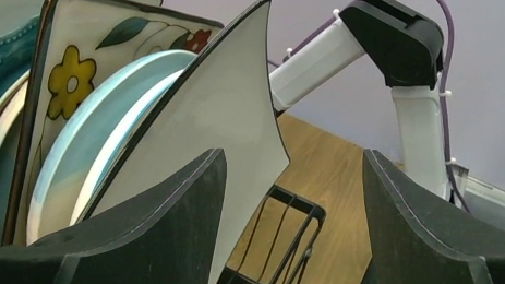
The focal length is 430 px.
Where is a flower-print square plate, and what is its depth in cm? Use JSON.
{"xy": [93, 34], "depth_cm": 27.4}
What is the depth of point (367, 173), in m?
0.131
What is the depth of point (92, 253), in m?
0.062
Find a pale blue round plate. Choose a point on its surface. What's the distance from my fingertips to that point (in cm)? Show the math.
Where the fingertips would meet: pixel (292, 158), depth ≈ 14.9 cm
Pale blue round plate: pixel (73, 153), depth ≈ 24.8 cm
Forward = object depth − fingertip depth = 24.8 − 14.9 = 9.9 cm
Right of the fingertips ≈ -13.2 cm
Down from the fingertips ≈ 1.0 cm
Straight-line distance = √(forward² + right² + down²) = √(9.9² + (-13.2)² + 1.0²) = 16.5 cm
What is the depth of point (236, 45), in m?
0.281
